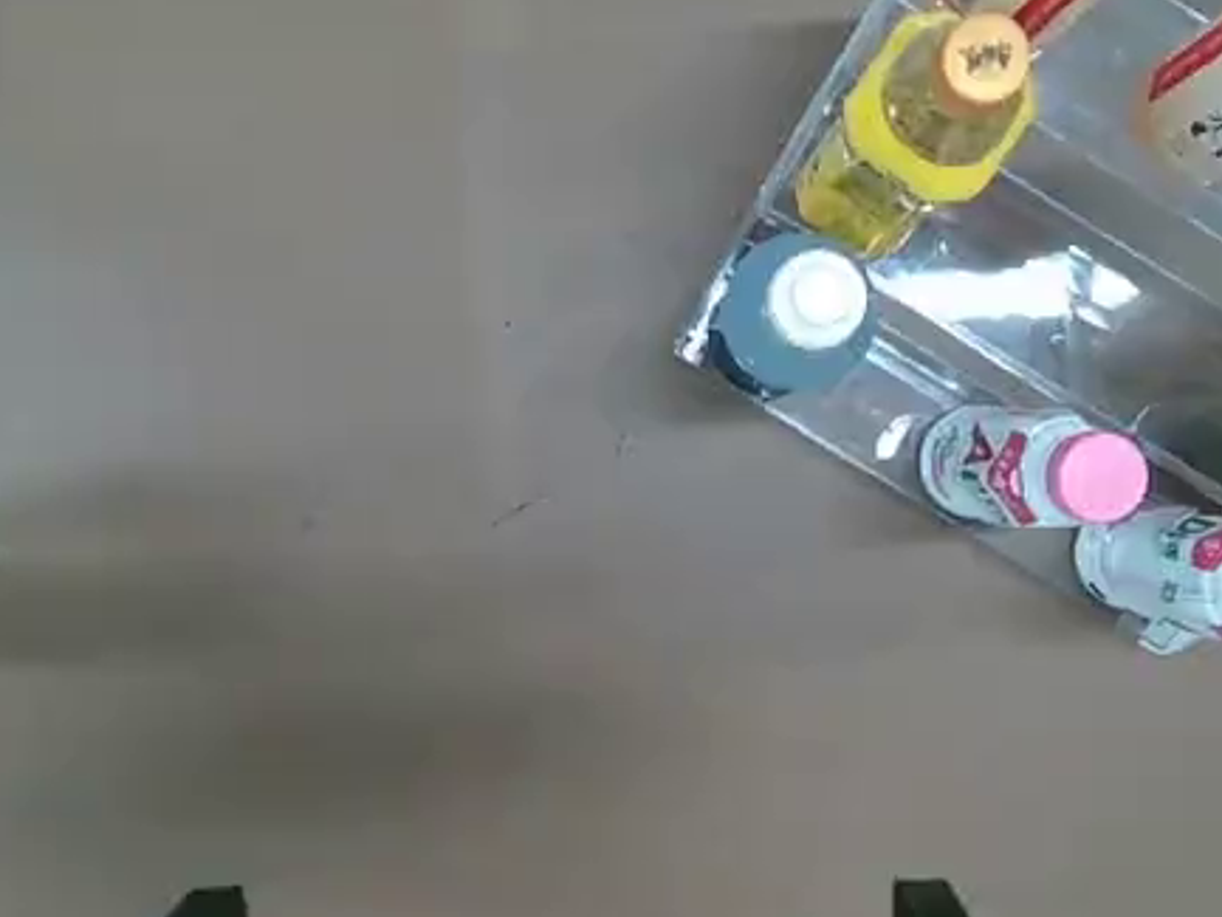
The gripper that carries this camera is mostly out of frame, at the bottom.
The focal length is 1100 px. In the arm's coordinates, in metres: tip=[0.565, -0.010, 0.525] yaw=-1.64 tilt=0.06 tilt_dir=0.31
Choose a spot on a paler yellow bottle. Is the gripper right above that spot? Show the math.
Paler yellow bottle: pixel (935, 114)
Where the gripper would land: (649, 543)
Error right in the image ~ 0.102 m
Error up in the image ~ 0.172 m
Image right, in the arm's axes = (cos(yaw), sin(yaw)) = (cos(-1.64), sin(-1.64)) = (-0.069, -0.998)
Image up, in the arm's axes = (-sin(yaw), cos(yaw)) = (0.998, -0.069)
Move = error right * image right + error up * image up = 0.102 * (-0.069, -0.998) + 0.172 * (0.998, -0.069) = (0.165, -0.114) m
Target = tip + move = (0.565, -0.010) + (0.165, -0.114) = (0.730, -0.124) m
Distance to move = sqrt(0.165**2 + (-0.114)**2) = 0.201 m
Lined up (within 0.02 m)? 0.201 >= 0.02, so no
